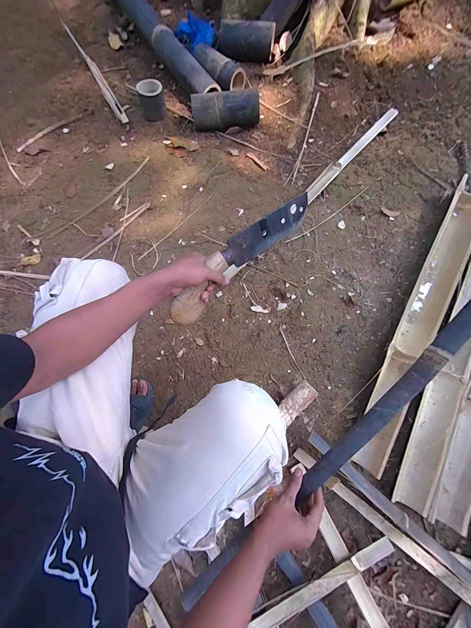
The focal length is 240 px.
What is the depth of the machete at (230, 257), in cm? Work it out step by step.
Edges: (170, 317), (306, 192)
Actual size: about 38.6 cm
Size in the image = sqrt((306 - 170)^2 + (317 - 192)^2) = 185 px
Depth = focal length * actual size / size in the image = 240 * 38.6 / 185 = 50.1 cm
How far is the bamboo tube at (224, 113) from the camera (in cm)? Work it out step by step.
Edges: (191, 113), (259, 108)
Actual size: about 25.5 cm
Size in the image = sqrt((259 - 191)^2 + (113 - 108)^2) = 68 px
Depth = focal length * actual size / size in the image = 240 * 25.5 / 68 = 90.0 cm
